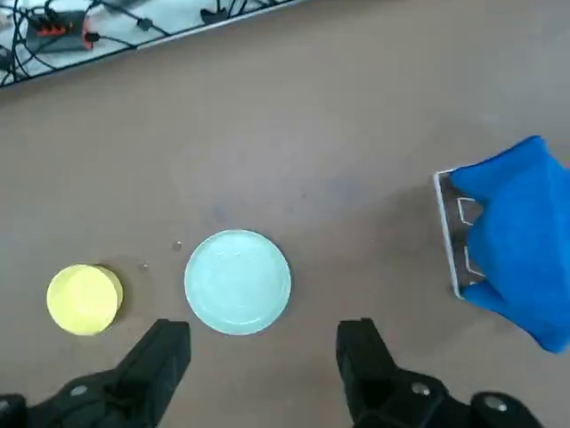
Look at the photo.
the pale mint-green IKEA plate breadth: 19cm
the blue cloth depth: 45cm
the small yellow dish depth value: 61cm
